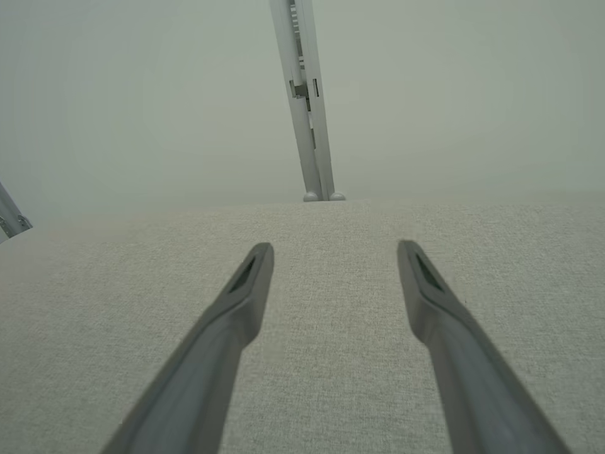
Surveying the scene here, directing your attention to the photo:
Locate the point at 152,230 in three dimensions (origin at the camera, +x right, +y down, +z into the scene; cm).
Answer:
(-21.4, 0.5, 46.3)

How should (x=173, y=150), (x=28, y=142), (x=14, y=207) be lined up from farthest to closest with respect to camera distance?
1. (x=14, y=207)
2. (x=28, y=142)
3. (x=173, y=150)

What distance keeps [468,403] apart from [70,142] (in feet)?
3.543

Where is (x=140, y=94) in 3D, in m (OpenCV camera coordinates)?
(-0.382, -0.312, 0.759)

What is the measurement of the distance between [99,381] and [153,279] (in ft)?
0.389

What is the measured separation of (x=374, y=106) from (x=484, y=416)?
0.657 metres

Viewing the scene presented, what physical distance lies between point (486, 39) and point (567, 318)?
52.5 centimetres

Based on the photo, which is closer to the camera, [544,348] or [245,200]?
[544,348]

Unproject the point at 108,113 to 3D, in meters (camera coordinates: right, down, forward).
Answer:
(-0.481, -0.282, 0.803)

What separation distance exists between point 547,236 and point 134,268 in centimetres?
45.7

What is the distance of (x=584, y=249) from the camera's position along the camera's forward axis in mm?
277

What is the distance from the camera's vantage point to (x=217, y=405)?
0.214 feet

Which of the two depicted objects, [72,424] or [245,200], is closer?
[72,424]

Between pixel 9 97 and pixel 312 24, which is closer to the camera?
pixel 312 24

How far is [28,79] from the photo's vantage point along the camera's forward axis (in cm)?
80.0

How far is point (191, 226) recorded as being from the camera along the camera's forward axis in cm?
45.3

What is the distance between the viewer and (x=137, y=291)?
1.111ft

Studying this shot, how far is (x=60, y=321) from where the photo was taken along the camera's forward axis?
12.62 inches

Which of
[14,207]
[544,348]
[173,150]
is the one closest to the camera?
[544,348]

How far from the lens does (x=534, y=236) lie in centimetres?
30.6

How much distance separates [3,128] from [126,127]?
0.405 meters

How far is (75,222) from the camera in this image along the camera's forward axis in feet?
1.846

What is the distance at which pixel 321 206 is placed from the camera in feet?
1.467
